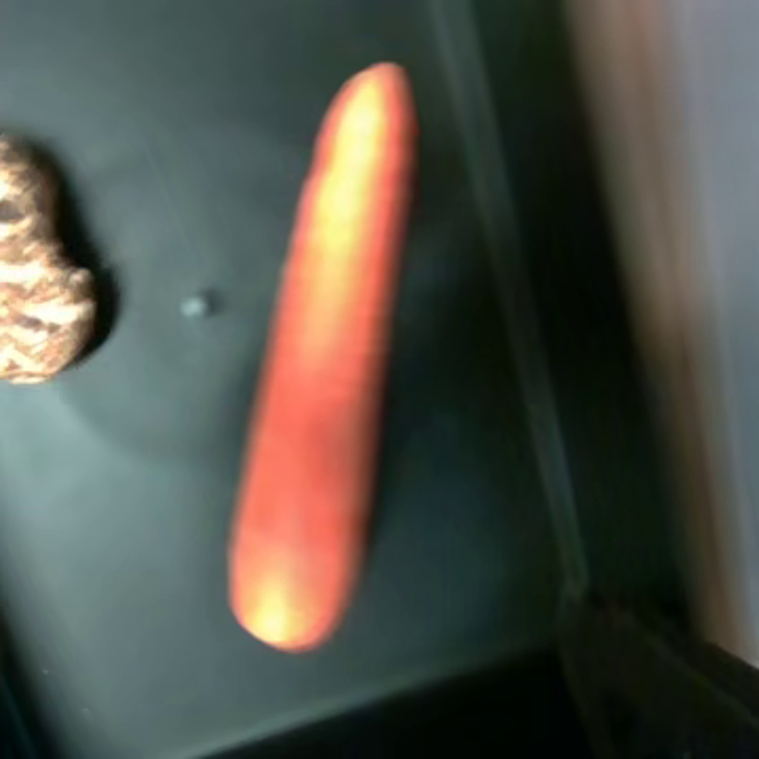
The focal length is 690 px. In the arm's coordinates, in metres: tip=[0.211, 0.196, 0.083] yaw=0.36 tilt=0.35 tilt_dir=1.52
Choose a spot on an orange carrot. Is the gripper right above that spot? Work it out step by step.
Orange carrot: pixel (304, 504)
Going straight down, the gripper lands at: (230, 460)
Error right in the picture: about 0.019 m
Error up in the picture: about -0.010 m
Picture right, in the arm's axes = (cos(yaw), sin(yaw)) = (cos(0.36), sin(0.36)) = (0.936, 0.352)
Picture up, in the arm's axes = (-sin(yaw), cos(yaw)) = (-0.352, 0.936)
Move = error right * picture right + error up * picture up = 0.019 * (0.936, 0.352) + (-0.010) * (-0.352, 0.936) = (0.021, -0.003) m
New position = tip + move = (0.211, 0.196) + (0.021, -0.003) = (0.232, 0.193) m
Distance to move = sqrt(0.021^2 + (-0.003)^2) = 0.021 m
Lined up (within 0.02 m)? 0.021 >= 0.02, so no
